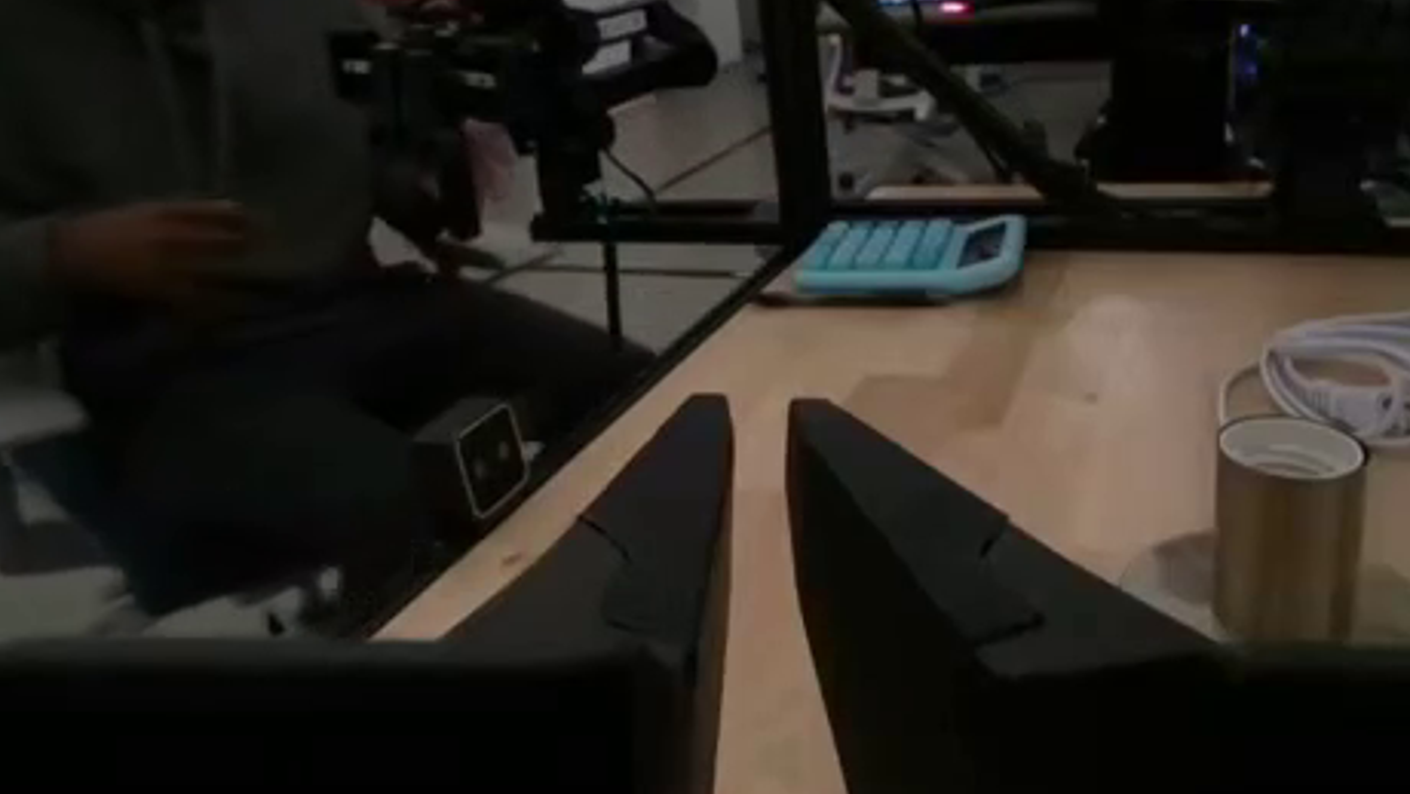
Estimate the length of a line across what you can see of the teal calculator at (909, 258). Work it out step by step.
True span ≈ 14.7 cm
Edges: (800, 262), (1021, 254)
Apparent span = sqrt((1021 - 800)^2 + (262 - 254)^2) = 221 px
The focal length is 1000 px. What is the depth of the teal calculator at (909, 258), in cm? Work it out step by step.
Distance = focal length * true span / apparent span = 1000 * 14.7 / 221 = 66.5 cm
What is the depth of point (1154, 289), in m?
0.624
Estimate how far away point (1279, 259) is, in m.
0.641
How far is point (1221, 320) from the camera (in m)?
0.571
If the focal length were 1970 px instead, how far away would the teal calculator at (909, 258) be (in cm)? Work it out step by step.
Distance = focal length * true span / apparent span = 1970 * 14.7 / 221 = 131.0 cm
